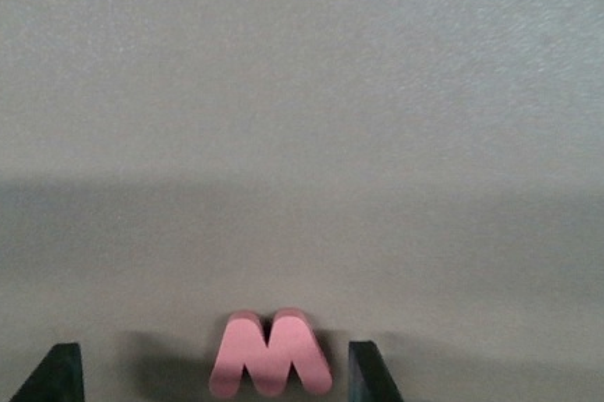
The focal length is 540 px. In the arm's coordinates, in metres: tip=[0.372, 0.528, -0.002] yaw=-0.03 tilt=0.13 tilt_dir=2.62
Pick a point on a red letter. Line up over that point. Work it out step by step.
Red letter: pixel (293, 345)
Where the gripper would land: (216, 356)
Error right in the picture ≈ 0.024 m
Error up in the picture ≈ 0.007 m
Picture right, in the arm's axes = (cos(yaw), sin(yaw)) = (cos(-0.03), sin(-0.03)) = (1.000, -0.030)
Picture up, in the arm's axes = (-sin(yaw), cos(yaw)) = (0.030, 1.000)
Move = error right × picture right + error up × picture up = 0.024 × (1.000, -0.030) + 0.007 × (0.030, 1.000) = (0.024, 0.006) m
New position = tip + move = (0.372, 0.528) + (0.024, 0.006) = (0.396, 0.534) m
Length of the move = √(0.024² + 0.006²) = 0.025 m
Lined up to begin with (within 0.02 m)? 0.025 ≥ 0.02, so no
